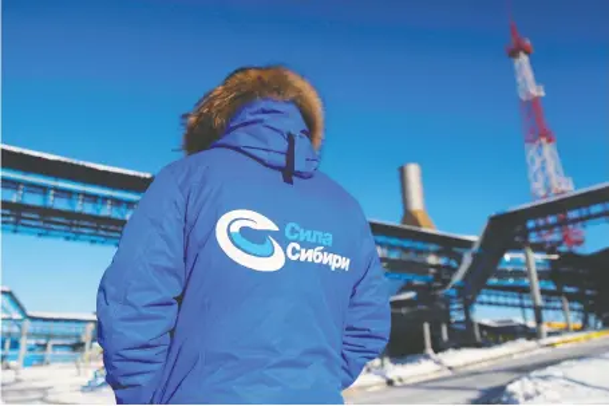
Question: Please tell me how long the white logo on jacket at pixel column 271, row 247 is. I need it in cm. Use a full sentence.
Answer: In real life, the white logo on jacket at pixel column 271, row 247 is about 28.2 cm long.

Question: Would the brown fur trim at pixel column 248, row 93 go between two walls 72 cm apart? Answer yes or no.
Answer: yes

